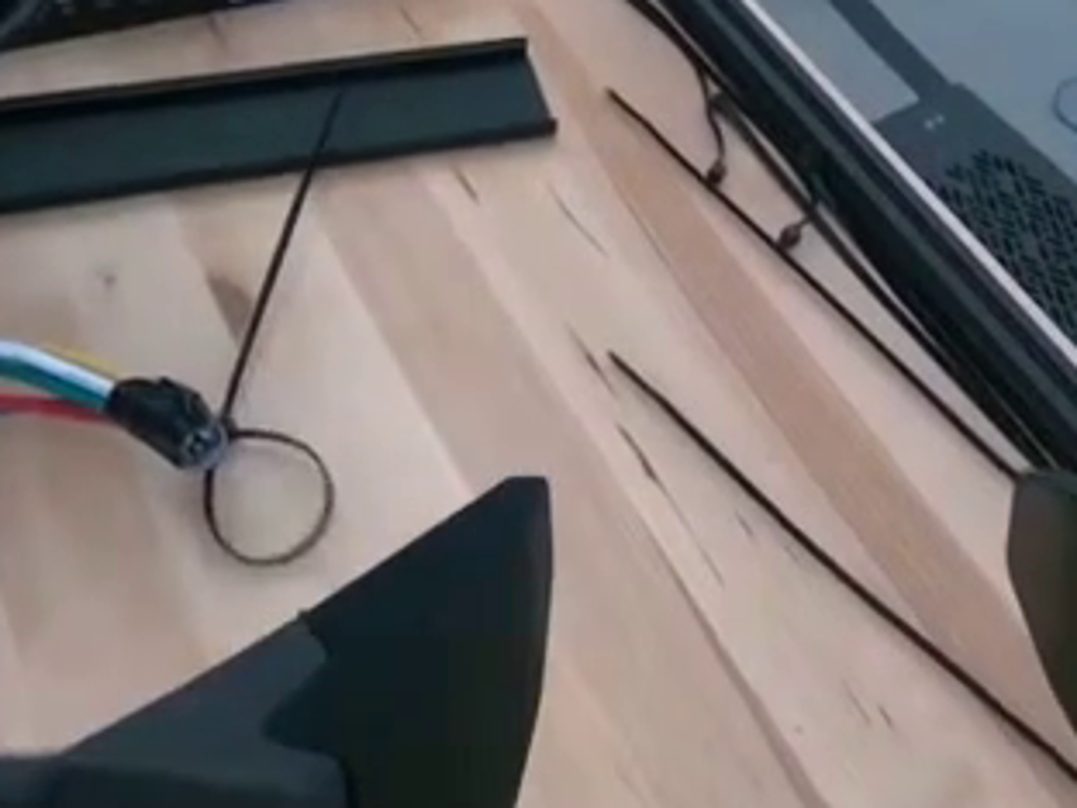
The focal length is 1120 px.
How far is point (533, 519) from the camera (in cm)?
9.5
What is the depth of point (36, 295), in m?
0.38
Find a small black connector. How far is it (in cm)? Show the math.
Position in the image: (160, 405)
Endpoints: (122, 383), (220, 454)
Size in the image = √((220 − 122)² + (454 − 383)²) = 121 px
Physical size ≈ 3.5 cm
Distance = focal length × physical size ÷ size in the image = 1120 × 3.5 ÷ 121 = 32.4 cm
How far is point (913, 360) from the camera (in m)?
0.41
